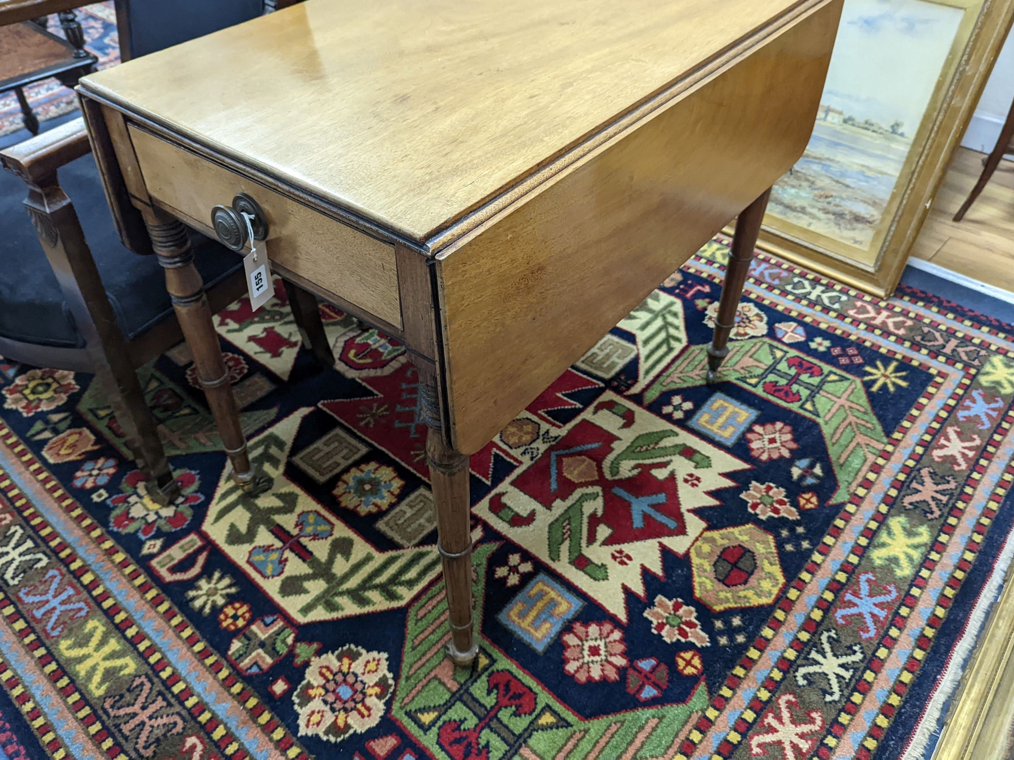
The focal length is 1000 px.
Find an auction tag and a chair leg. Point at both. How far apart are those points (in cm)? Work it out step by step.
Auction tag: at (258, 276), depth ~ 128.6 cm
Chair leg: at (98, 325), depth ~ 154.6 cm
Difference across the image ~ 31.0 cm
Depth difference = 154.6 - 128.6 = 26.0 cm
Straight-line distance = sqrt(difference across the image**2 + depth difference**2) = sqrt(31.0**2 + 26.0**2) = 40.5 cm
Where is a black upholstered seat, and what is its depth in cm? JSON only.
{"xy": [15, 260], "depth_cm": 164.9}
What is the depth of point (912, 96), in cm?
213.4
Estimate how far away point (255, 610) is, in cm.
166.8
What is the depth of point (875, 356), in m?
2.151
